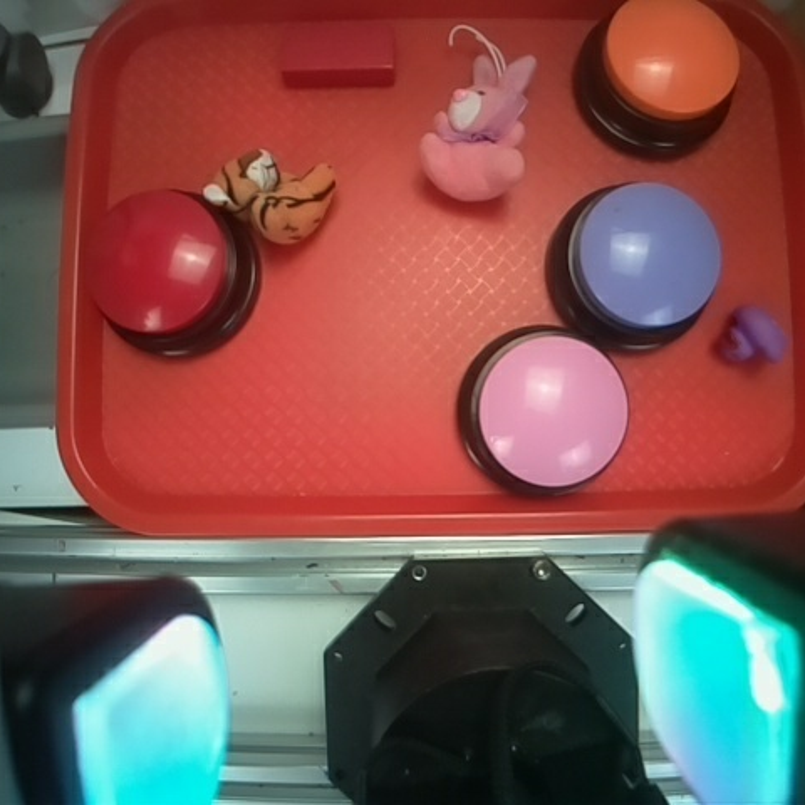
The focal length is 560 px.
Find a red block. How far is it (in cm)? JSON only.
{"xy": [337, 52], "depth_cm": 29.4}
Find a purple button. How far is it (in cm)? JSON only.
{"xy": [646, 255], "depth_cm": 26.3}
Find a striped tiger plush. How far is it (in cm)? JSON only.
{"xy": [275, 193], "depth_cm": 27.7}
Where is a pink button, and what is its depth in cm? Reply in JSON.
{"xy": [554, 408], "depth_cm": 26.5}
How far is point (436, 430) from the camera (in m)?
0.29
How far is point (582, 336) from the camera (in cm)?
27.1
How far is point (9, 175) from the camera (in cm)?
29.7
